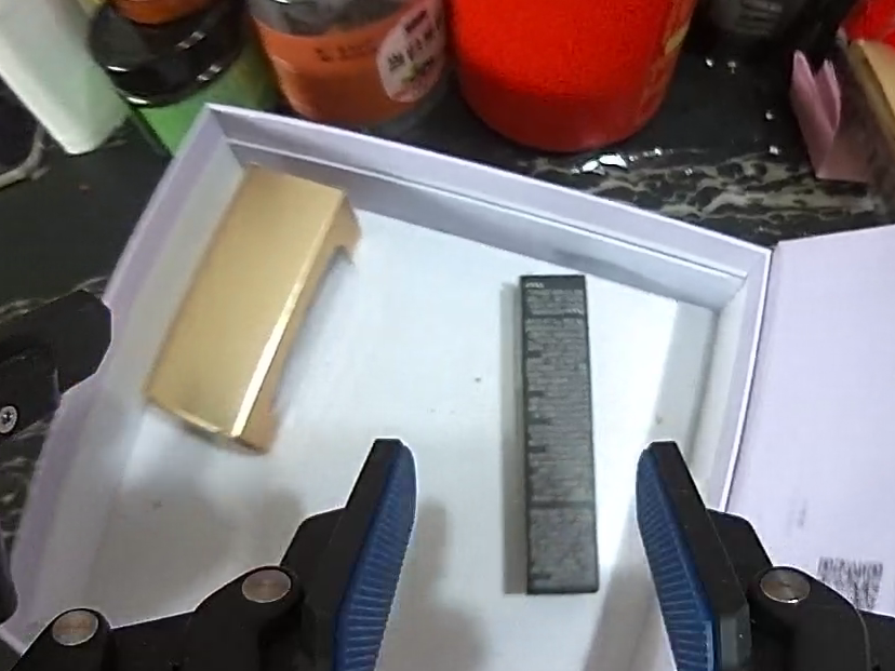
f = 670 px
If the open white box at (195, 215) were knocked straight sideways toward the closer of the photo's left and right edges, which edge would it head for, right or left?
left
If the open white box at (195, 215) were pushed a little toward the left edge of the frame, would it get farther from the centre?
yes
